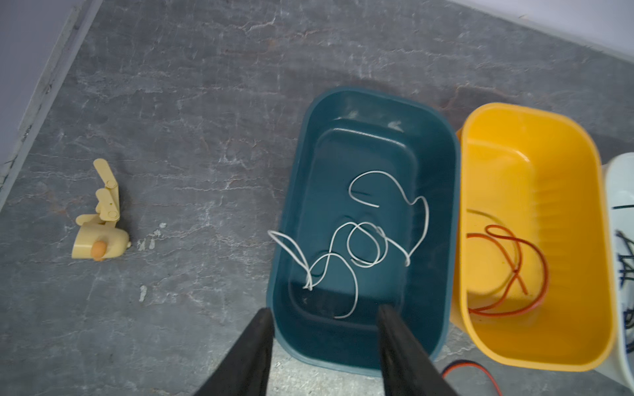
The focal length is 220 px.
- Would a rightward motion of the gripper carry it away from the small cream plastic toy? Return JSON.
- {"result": true}
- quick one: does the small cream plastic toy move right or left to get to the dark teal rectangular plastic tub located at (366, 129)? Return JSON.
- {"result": "right"}
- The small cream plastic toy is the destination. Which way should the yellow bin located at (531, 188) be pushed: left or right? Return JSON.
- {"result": "left"}
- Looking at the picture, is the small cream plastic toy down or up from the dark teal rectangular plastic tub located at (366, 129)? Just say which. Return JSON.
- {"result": "down"}
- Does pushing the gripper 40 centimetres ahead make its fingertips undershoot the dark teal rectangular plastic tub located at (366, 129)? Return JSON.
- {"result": false}
